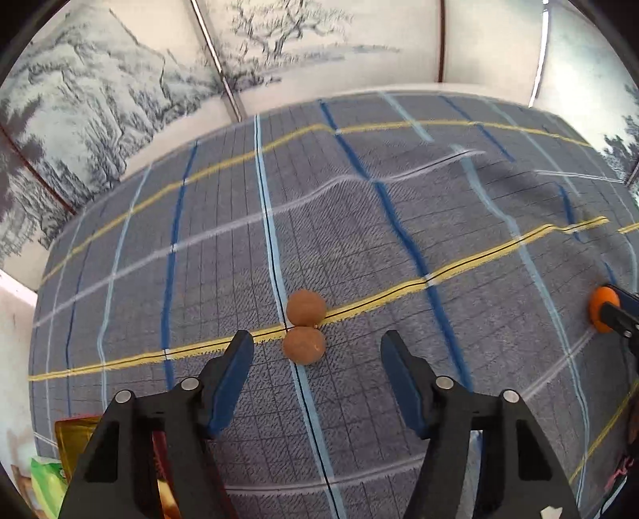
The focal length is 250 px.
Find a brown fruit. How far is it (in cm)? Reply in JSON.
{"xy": [302, 345], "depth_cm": 13.6}
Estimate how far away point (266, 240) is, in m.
0.201
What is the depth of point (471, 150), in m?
0.186
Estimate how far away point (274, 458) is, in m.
0.121
